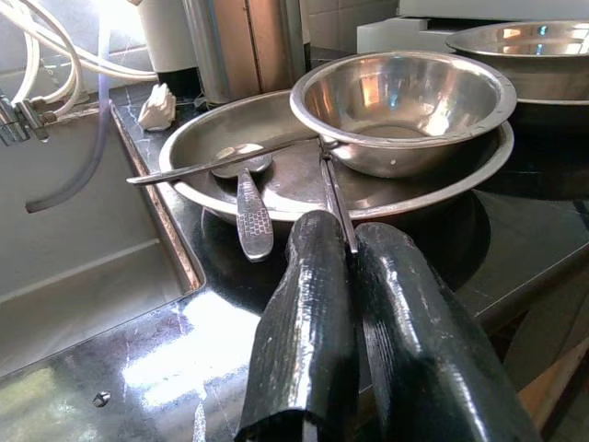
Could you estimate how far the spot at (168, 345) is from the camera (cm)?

14.3 cm

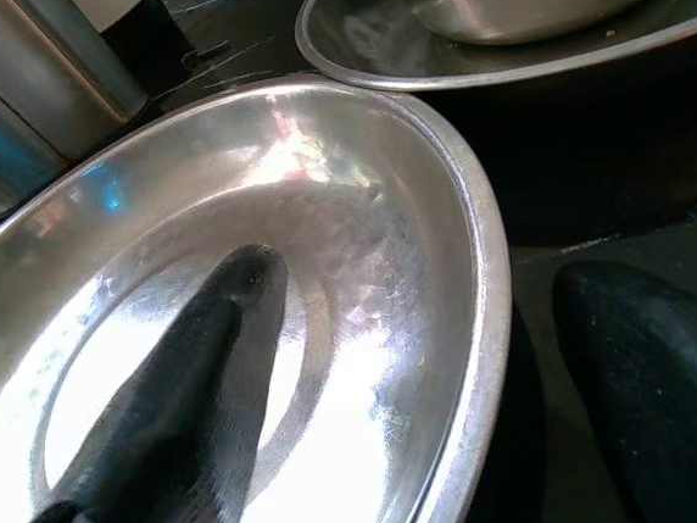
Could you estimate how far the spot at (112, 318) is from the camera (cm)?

18.3 cm

